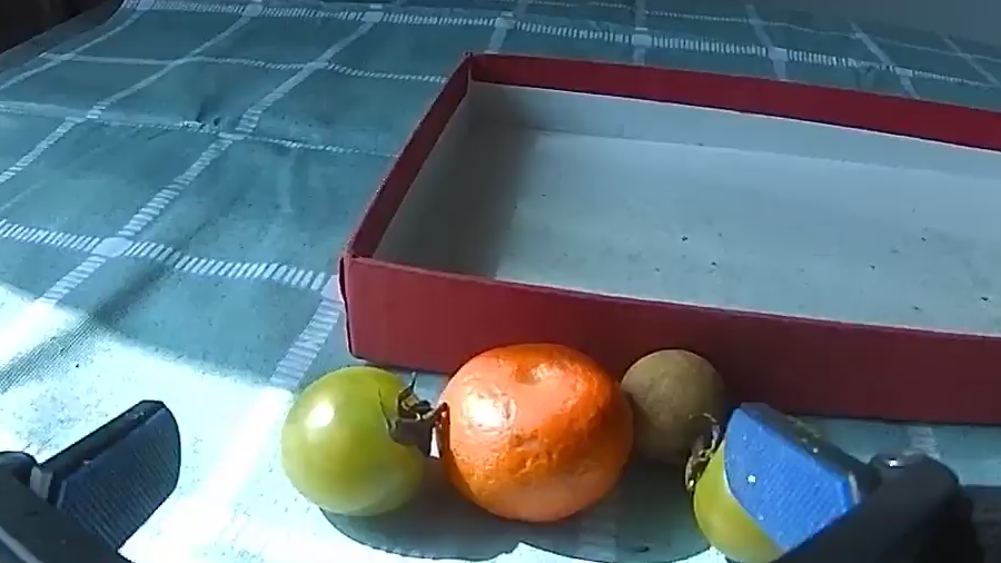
the green tomato est. width: 3.2 cm.
estimated 3D distance, the green tomato at (354, 442) to the small brown fruit at (673, 405): 7.3 cm.
the green tomato distance to camera: 16.8 cm.
